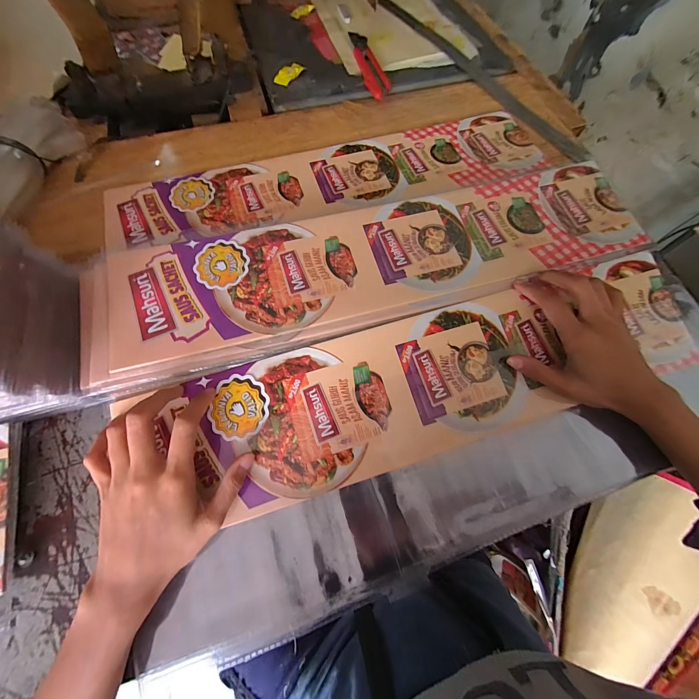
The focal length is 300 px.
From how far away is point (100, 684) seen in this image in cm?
18.8

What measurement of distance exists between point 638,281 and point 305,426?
0.374m

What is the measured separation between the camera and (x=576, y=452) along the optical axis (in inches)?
10.92

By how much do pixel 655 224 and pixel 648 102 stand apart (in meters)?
0.313

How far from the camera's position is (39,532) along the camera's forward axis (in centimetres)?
24.4

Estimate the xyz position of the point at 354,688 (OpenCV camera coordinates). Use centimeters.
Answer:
(0.6, 37.4, 33.2)

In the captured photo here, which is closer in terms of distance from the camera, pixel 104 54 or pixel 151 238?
pixel 151 238

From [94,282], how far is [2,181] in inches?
7.63

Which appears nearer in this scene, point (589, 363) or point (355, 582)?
point (355, 582)

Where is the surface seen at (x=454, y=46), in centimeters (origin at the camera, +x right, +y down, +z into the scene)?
(17.9, -51.8, 51.4)

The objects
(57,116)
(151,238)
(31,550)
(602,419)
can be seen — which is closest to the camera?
(31,550)

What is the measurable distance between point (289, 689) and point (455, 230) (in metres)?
0.573

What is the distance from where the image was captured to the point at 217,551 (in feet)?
0.788

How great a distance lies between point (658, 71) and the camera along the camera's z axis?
74.1 centimetres

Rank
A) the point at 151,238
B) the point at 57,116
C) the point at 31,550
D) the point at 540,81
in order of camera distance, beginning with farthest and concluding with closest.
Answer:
the point at 540,81, the point at 57,116, the point at 151,238, the point at 31,550

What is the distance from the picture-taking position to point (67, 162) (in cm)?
38.2

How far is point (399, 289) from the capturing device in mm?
301

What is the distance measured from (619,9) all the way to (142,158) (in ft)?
3.816

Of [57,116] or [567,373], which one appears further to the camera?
[57,116]

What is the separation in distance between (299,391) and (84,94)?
517 millimetres

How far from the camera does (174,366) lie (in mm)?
269

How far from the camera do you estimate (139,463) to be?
21.6cm

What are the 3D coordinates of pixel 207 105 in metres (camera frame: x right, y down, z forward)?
(-0.216, -0.370, 0.456)
